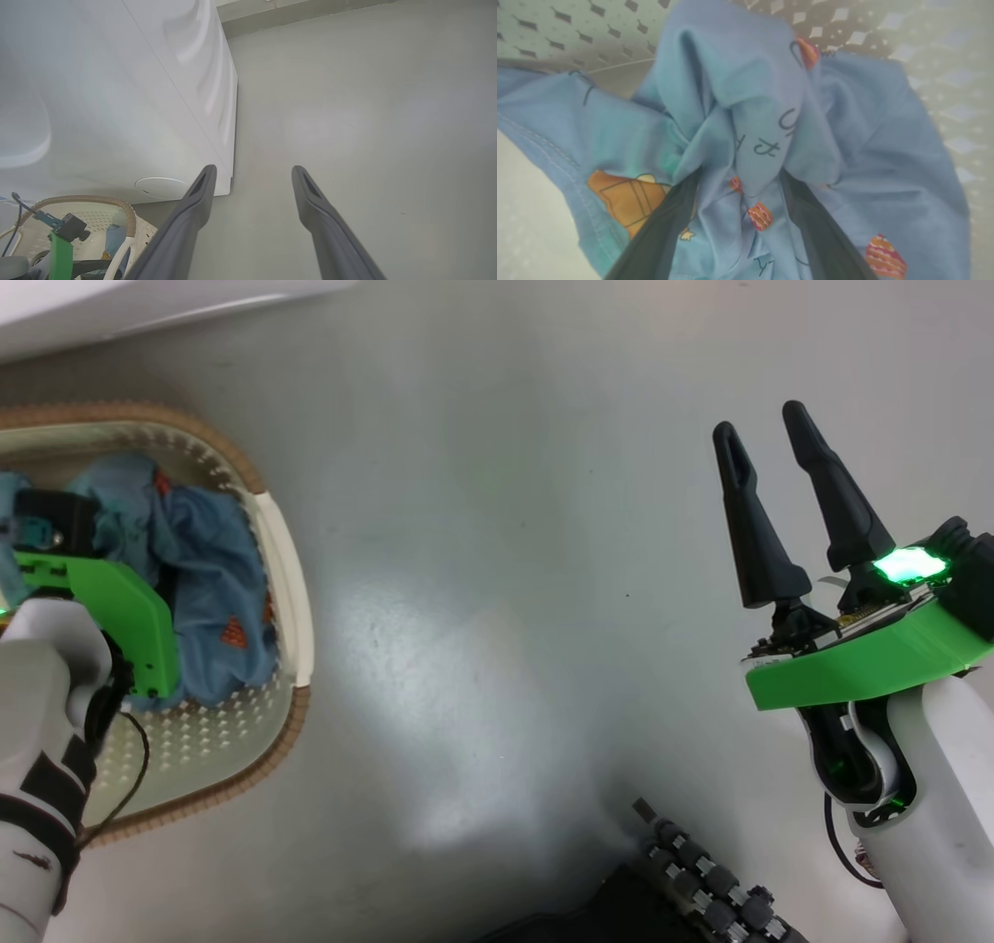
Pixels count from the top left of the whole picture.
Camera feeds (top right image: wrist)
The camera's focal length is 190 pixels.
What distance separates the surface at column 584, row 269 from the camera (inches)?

The camera sees the surface at column 584, row 269 at a depth of 5.7 in.

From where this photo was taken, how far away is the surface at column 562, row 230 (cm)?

The distance from the camera to the surface at column 562, row 230 is 13.7 cm.

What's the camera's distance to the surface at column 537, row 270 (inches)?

Seen from the camera, the surface at column 537, row 270 lies at a depth of 5.4 in.

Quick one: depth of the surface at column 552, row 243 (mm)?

The surface at column 552, row 243 is at a depth of 137 mm.

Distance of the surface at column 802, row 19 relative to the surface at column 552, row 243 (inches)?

The surface at column 552, row 243 and the surface at column 802, row 19 sit about 10.8 in from each other.

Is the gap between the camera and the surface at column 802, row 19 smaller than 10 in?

yes

